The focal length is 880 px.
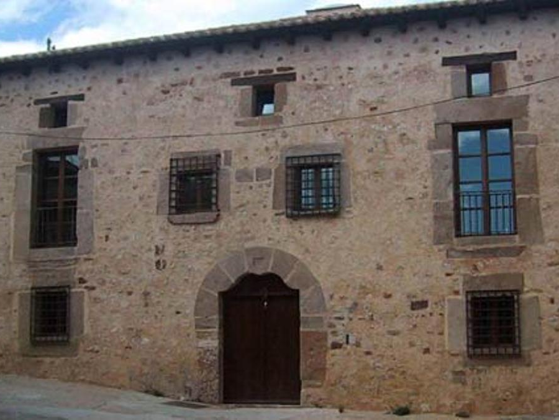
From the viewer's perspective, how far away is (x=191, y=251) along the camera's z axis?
14251mm

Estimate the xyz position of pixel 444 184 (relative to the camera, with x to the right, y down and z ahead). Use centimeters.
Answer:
(248, -38, 1325)

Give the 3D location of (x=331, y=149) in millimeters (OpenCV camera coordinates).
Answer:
(813, -945, 13839)

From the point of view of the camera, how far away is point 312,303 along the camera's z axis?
13.6 m

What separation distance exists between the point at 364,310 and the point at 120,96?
554 centimetres

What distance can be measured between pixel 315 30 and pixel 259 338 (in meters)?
4.96

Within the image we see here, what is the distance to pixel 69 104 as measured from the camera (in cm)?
1533

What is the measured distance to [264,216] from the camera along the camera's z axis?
14002 mm

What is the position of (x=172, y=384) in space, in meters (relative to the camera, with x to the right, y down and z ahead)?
(-1.69, 2.76, 14.03)

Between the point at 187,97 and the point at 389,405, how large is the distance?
5.94 meters

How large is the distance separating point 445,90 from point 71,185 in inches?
258

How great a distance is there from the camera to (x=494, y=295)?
12894 millimetres

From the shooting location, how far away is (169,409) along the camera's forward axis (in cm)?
1291

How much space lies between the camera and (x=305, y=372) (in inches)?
530

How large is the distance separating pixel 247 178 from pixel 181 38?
2555 mm

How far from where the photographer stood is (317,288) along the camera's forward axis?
13.6m

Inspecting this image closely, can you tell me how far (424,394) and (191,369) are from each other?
367 cm

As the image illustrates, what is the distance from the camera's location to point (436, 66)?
13.6 meters
